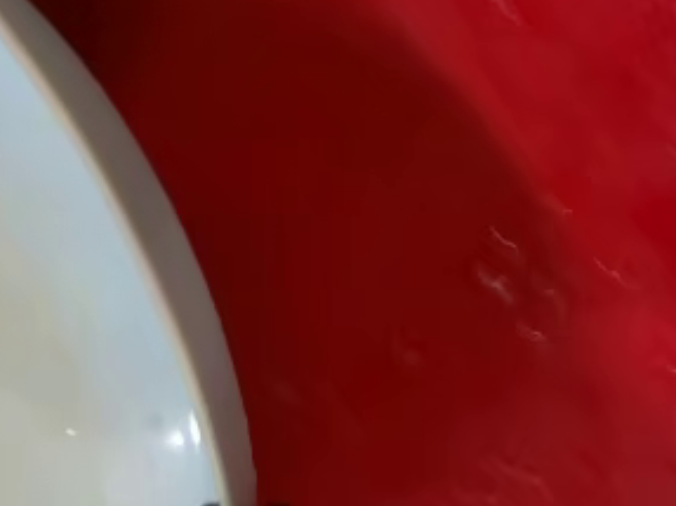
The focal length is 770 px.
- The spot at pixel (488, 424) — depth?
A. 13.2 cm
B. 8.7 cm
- A. 13.2 cm
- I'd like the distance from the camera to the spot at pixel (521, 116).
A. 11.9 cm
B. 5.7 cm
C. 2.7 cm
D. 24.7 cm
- A. 11.9 cm
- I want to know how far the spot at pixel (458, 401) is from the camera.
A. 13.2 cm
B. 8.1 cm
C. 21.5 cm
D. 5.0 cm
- A. 13.2 cm
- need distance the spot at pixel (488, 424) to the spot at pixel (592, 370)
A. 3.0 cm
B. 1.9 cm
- B. 1.9 cm
